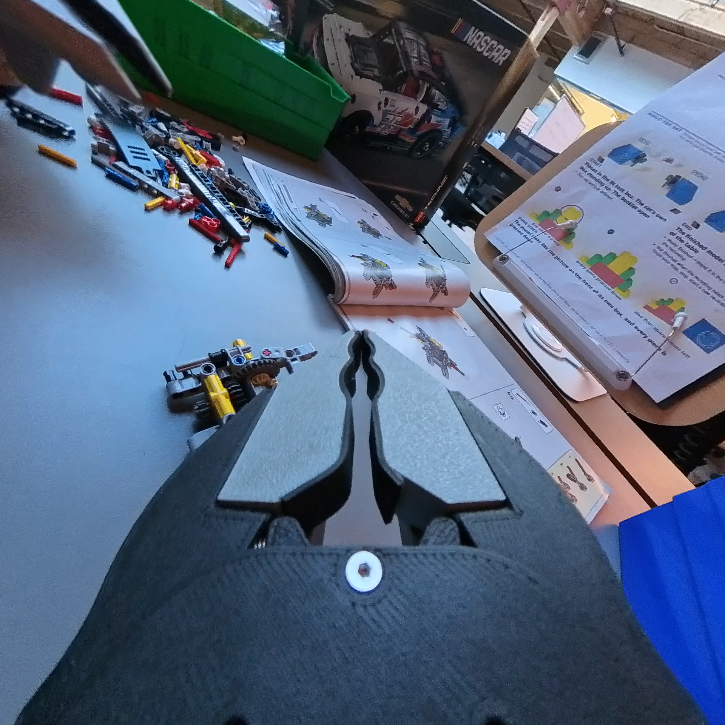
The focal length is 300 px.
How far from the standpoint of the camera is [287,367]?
0.615ft

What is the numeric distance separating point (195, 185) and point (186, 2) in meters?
0.24

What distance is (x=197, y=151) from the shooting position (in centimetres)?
31.9

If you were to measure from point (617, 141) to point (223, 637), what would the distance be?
57.0 centimetres

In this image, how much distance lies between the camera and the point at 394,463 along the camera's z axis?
73mm

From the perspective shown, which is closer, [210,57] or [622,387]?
[622,387]

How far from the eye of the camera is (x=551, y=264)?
1.262 ft

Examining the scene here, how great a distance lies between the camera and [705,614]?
177 millimetres

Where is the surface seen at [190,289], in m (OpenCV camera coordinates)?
(-0.122, -0.052, 0.214)

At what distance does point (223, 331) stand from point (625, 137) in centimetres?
52.2

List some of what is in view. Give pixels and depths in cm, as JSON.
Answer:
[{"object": "toy box", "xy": [423, 90], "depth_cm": 46.6}, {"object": "stand", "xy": [627, 219], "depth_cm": 36.3}, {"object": "small half-built model", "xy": [231, 376], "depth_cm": 17.0}, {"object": "green bin", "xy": [251, 70], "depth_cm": 39.3}, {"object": "open booklet", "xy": [376, 270], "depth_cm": 29.2}]

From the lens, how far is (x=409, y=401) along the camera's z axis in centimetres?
9.2

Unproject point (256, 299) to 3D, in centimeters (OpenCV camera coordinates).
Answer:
(-8.4, -5.0, 24.1)

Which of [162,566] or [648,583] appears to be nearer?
[162,566]

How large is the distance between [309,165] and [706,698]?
0.65m

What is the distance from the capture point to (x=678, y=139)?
0.36 metres

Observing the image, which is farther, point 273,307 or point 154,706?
point 273,307

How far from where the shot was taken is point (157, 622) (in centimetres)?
4.4
